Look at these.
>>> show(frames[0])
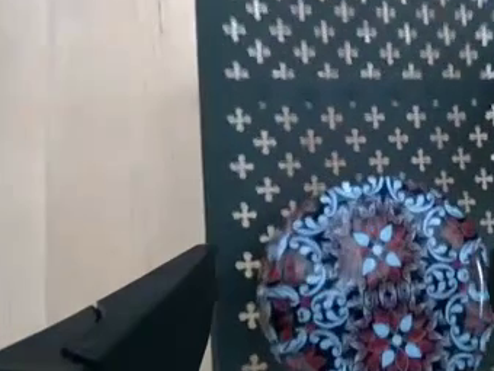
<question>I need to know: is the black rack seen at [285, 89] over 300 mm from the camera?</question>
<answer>no</answer>
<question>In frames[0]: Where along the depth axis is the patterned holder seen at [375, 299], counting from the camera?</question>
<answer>approximately 115 mm</answer>
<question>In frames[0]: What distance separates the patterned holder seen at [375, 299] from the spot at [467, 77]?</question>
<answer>approximately 102 mm</answer>
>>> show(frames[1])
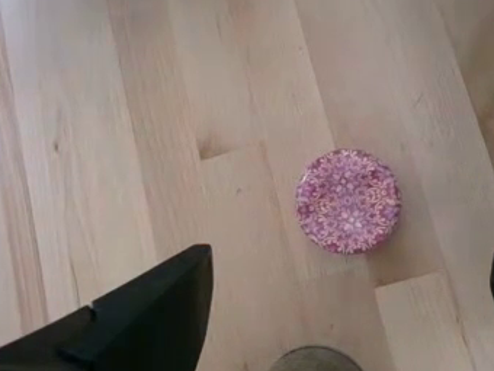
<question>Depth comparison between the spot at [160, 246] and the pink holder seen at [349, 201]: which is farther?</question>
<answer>the spot at [160, 246]</answer>
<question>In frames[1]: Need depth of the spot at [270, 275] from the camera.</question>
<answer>approximately 316 mm</answer>
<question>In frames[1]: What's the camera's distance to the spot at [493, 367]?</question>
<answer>approximately 265 mm</answer>
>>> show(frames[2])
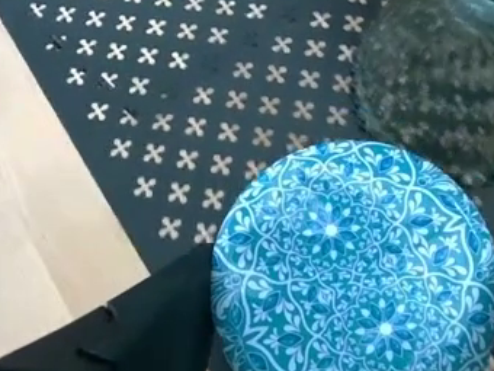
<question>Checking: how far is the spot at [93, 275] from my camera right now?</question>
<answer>approximately 299 mm</answer>
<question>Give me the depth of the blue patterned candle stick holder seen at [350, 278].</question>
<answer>approximately 96 mm</answer>
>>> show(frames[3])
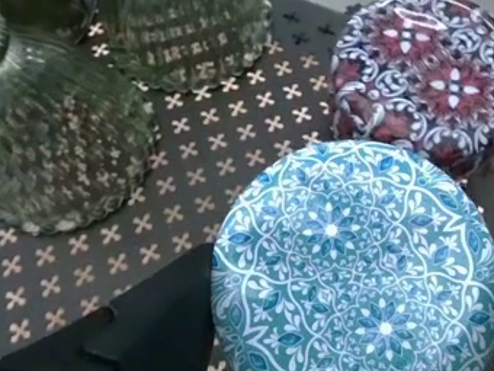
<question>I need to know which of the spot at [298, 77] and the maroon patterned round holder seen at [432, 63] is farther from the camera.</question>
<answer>the spot at [298, 77]</answer>
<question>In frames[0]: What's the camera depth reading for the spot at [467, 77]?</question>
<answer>approximately 169 mm</answer>
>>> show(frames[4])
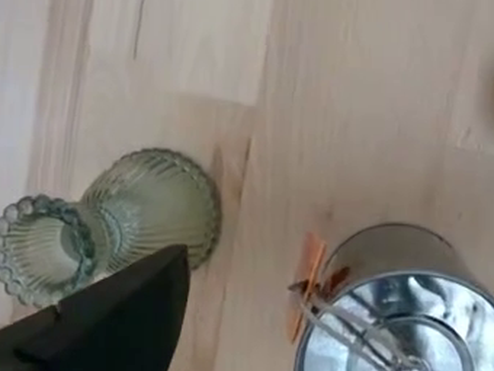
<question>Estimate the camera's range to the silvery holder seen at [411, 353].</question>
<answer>approximately 143 mm</answer>
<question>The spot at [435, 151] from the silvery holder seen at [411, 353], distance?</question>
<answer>approximately 109 mm</answer>
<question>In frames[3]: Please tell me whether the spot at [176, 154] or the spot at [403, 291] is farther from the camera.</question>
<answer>the spot at [176, 154]</answer>
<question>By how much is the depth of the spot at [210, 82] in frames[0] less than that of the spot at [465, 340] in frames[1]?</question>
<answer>109 mm</answer>
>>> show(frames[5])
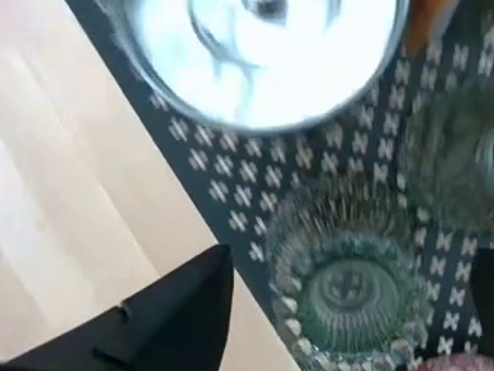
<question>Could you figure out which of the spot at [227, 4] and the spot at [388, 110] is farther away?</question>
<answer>the spot at [388, 110]</answer>
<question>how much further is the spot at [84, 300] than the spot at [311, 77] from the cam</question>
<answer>approximately 260 mm</answer>
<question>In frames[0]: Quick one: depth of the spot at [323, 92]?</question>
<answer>approximately 164 mm</answer>
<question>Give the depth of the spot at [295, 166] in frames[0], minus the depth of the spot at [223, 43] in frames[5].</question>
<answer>39 mm</answer>
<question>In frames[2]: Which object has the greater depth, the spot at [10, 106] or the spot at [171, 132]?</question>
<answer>the spot at [10, 106]</answer>
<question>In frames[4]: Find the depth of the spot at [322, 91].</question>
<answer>approximately 229 mm</answer>
